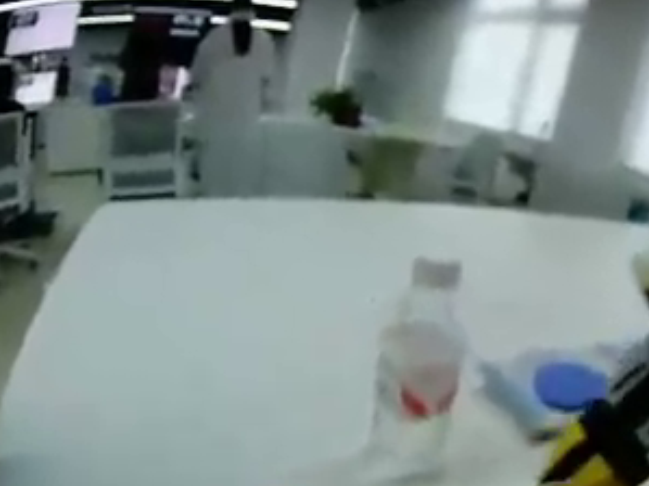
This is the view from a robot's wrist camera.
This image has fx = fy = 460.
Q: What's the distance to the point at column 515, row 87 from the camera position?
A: 359.8 centimetres
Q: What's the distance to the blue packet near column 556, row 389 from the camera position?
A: 42.3 centimetres
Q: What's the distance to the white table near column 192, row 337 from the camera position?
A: 51.2 centimetres
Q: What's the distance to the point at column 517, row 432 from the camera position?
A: 37.4 centimetres
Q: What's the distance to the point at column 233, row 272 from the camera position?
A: 69.3 centimetres
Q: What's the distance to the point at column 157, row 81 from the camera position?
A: 251.5 centimetres
